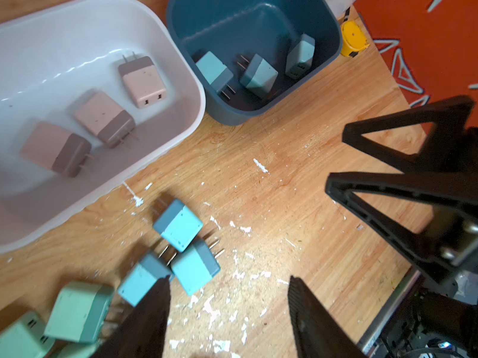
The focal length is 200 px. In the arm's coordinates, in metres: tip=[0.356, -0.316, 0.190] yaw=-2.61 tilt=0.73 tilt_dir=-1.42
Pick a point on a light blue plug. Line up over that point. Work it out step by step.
Light blue plug: at (141, 283)
Where the gripper would land: (188, 245)
Offset right in the image ≈ -0.047 m
Offset up in the image ≈ -0.034 m
Image right, in the arm's axes = (cos(yaw), sin(yaw)) = (cos(-2.61), sin(-2.61)) = (-0.862, -0.507)
Image up, in the arm's axes = (-sin(yaw), cos(yaw)) = (0.507, -0.862)
Move = offset right · image right + offset up · image up = -0.047 · (-0.862, -0.507) + (-0.034) · (0.507, -0.862) = (0.023, 0.053) m
Target = tip + move = (0.356, -0.316) + (0.023, 0.053) = (0.379, -0.263) m
Distance to move = √(0.023² + 0.053²) = 0.058 m
Lined up already (within 0.02 m)? 0.058 ≥ 0.02, so no
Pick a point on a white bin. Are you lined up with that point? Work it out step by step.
White bin: at (182, 77)
Where the gripper would land: (188, 245)
Offset right in the image ≈ -0.014 m
Offset up in the image ≈ 0.183 m
Image right, in the arm's axes = (cos(yaw), sin(yaw)) = (cos(-2.61), sin(-2.61)) = (-0.862, -0.507)
Image up, in the arm's axes = (-sin(yaw), cos(yaw)) = (0.507, -0.862)
Move = offset right · image right + offset up · image up = -0.014 · (-0.862, -0.507) + 0.183 · (0.507, -0.862) = (0.105, -0.151) m
Target = tip + move = (0.356, -0.316) + (0.105, -0.151) = (0.461, -0.467) m
Distance to move = √(0.105² + (-0.151)²) = 0.184 m
Lined up (within 0.02 m)? 0.184 ≥ 0.02, so no
